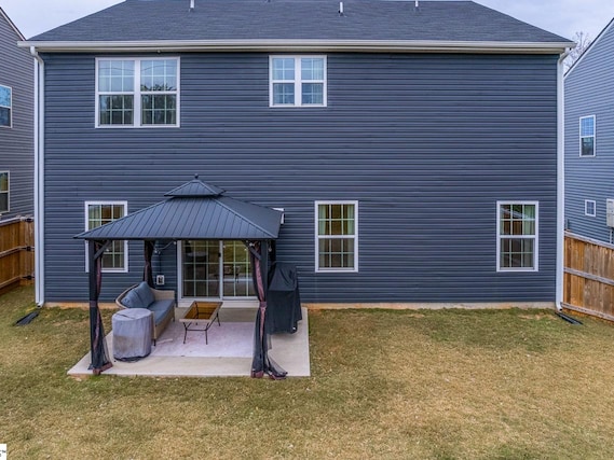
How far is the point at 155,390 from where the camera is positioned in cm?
566

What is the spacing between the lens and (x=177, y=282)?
9437mm

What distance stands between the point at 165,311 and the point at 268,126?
4.38 metres

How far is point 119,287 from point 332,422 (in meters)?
6.33

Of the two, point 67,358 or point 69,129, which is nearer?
point 67,358

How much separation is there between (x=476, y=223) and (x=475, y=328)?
2429 millimetres

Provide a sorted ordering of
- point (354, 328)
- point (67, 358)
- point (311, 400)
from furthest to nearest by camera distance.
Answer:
point (354, 328), point (67, 358), point (311, 400)

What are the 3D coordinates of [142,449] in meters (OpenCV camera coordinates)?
(-1.67, 2.24, 4.38)

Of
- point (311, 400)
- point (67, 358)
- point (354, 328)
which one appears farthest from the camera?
point (354, 328)

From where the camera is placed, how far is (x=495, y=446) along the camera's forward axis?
178 inches

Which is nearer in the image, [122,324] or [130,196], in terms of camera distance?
[122,324]

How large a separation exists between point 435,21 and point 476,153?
362 centimetres

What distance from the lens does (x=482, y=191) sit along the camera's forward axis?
374 inches

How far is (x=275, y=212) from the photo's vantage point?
8.94 metres

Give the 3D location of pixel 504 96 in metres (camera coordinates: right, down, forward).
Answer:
(4.29, -2.91, 9.46)

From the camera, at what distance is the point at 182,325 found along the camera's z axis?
811cm

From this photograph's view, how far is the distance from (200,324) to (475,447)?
16.5 ft

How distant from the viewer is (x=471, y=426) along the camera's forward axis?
16.1ft

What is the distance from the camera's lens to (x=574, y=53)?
26.1 metres

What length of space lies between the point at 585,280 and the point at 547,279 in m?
0.70

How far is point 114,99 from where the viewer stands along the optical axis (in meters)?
9.27

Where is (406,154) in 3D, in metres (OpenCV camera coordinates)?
(2.16, -1.65, 9.46)

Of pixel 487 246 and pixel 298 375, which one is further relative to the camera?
pixel 487 246
